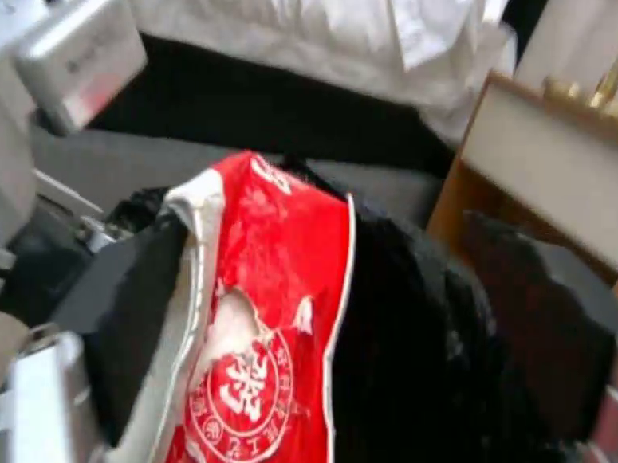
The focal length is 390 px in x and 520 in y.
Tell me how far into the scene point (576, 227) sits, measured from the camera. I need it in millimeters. Roughly 763mm from the viewpoint.
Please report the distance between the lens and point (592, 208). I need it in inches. It's 29.3in away.
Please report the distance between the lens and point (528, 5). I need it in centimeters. 110.5cm from the camera.
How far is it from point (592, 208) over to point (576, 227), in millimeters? They're about 37mm apart.
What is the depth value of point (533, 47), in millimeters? Close to 1140mm.
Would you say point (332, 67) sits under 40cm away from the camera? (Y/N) N.
